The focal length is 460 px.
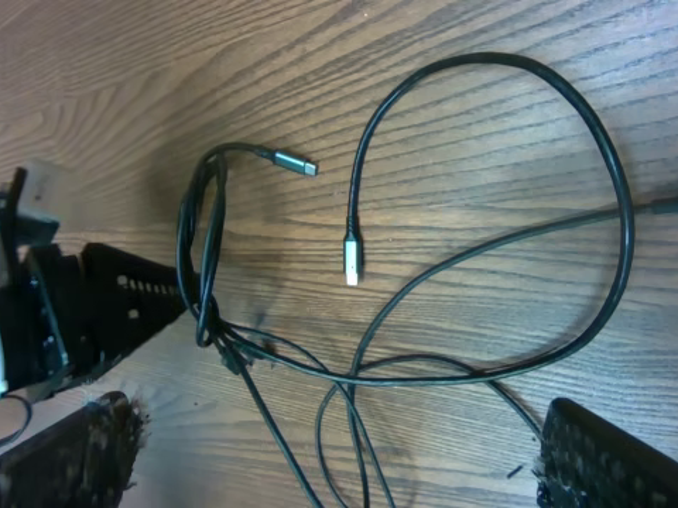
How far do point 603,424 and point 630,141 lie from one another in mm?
169

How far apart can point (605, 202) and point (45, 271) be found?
0.28 metres

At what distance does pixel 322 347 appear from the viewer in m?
0.33

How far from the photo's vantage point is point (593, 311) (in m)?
0.23

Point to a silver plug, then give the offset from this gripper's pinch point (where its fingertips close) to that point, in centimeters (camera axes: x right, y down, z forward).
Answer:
(351,261), offset (0.6, -2.9, 19.5)

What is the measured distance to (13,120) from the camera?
0.49m

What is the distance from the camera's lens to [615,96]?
0.20 m

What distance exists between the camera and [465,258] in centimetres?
25.4

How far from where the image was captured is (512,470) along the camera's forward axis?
0.27 m

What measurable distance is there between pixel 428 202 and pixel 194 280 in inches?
6.15

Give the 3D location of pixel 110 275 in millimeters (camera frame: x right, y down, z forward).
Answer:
(-129, 12, 262)

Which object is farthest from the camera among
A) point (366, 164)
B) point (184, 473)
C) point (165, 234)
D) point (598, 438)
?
point (184, 473)

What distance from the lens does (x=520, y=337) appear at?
0.25 m

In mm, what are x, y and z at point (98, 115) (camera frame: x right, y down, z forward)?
(-213, -123, 407)

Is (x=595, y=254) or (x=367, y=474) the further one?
(x=367, y=474)

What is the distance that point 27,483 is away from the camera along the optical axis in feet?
0.21

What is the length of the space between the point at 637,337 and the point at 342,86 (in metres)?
0.21

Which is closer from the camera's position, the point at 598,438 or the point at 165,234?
the point at 598,438
